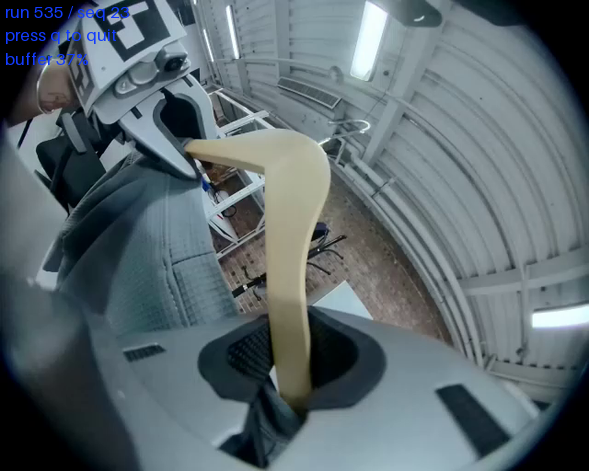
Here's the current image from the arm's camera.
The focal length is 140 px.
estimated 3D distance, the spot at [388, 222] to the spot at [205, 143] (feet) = 5.5
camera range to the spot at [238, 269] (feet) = 4.4
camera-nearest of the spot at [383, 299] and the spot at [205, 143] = spot at [205, 143]
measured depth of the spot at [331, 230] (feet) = 4.9
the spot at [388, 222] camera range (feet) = 4.4
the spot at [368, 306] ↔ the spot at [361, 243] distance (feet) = 2.2
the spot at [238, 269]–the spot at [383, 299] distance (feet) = 5.1
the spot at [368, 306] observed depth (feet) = 4.1
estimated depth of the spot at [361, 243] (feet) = 4.8
